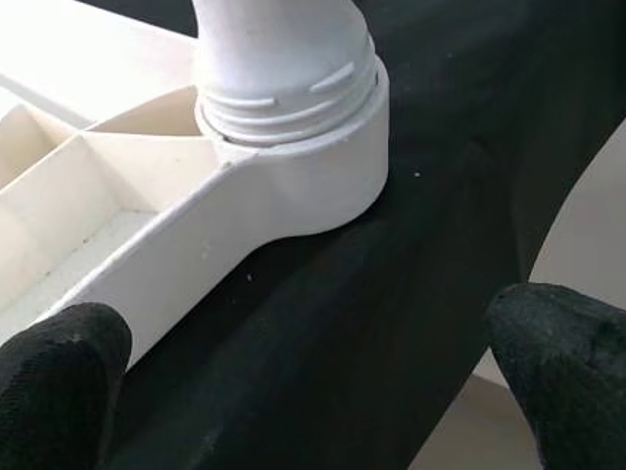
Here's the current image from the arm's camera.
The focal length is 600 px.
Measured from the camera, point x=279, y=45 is 0.171 m away.
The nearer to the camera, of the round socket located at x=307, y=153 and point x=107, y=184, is the round socket located at x=307, y=153.
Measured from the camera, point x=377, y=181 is 0.214 m away.
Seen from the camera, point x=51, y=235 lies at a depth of 0.216 m.
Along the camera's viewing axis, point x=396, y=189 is 0.220 m out.
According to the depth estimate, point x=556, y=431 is 0.083 m from the camera.
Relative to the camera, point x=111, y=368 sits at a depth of 0.087 m.
